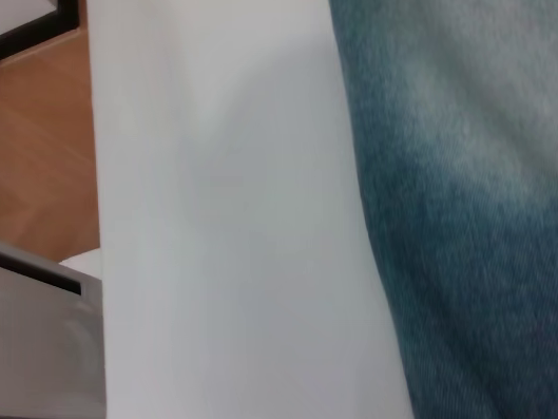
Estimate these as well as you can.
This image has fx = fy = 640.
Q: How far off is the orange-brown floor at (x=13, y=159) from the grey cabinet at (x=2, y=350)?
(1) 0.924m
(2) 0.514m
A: 1
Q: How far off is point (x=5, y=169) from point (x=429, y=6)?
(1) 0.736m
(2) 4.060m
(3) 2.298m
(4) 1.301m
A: 4
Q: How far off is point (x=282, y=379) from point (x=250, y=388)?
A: 0.013m
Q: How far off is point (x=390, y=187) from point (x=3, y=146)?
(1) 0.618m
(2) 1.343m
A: 2
